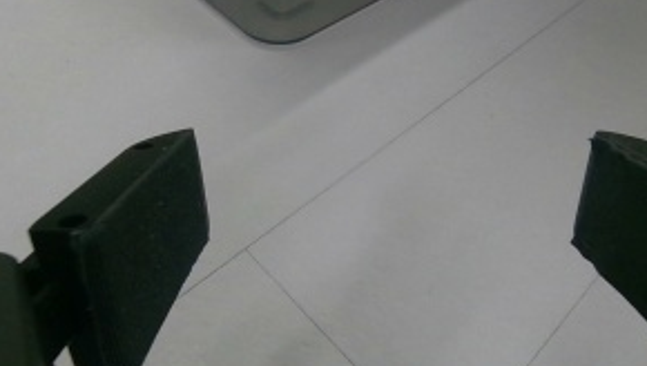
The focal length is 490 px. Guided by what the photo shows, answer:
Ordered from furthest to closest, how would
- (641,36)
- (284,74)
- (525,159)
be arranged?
(641,36) → (284,74) → (525,159)

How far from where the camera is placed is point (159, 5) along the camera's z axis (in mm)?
245

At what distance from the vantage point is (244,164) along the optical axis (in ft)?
0.628

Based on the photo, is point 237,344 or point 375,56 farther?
point 375,56

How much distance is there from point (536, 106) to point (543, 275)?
8.6 centimetres

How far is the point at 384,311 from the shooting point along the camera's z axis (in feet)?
0.520

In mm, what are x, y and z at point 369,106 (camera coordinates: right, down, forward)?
(20, -33, 212)

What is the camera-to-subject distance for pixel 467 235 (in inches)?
6.92

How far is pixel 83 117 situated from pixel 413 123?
5.31 inches

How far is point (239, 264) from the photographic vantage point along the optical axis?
0.167 m

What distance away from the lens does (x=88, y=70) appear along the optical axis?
0.716 ft

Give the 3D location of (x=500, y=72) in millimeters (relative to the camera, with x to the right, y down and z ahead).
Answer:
(85, -53, 228)

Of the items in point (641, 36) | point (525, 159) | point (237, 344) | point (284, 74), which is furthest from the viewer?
point (641, 36)

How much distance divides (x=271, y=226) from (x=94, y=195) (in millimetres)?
100

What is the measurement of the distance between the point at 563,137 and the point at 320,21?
12.6cm

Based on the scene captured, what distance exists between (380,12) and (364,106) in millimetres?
66

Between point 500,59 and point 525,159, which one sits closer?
point 525,159

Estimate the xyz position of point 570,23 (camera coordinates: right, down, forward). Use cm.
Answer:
(13.2, -8.6, 25.2)

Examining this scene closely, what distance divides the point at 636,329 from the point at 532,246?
0.144ft

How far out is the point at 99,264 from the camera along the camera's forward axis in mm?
71

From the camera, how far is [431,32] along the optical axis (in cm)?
24.2

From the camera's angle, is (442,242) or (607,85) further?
(607,85)

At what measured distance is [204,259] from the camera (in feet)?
0.551
